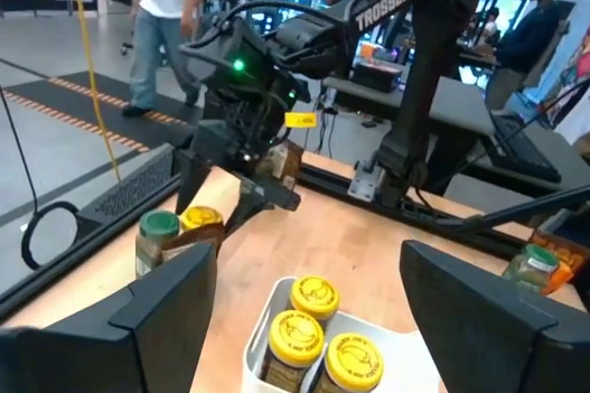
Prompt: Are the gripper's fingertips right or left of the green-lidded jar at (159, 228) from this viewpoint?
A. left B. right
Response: B

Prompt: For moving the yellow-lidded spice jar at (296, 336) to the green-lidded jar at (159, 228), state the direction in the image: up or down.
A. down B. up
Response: B

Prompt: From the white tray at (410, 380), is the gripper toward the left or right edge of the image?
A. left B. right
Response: A

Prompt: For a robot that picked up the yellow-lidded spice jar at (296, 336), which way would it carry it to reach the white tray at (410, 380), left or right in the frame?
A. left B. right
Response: B

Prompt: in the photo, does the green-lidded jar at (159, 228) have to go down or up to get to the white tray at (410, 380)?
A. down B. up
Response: A

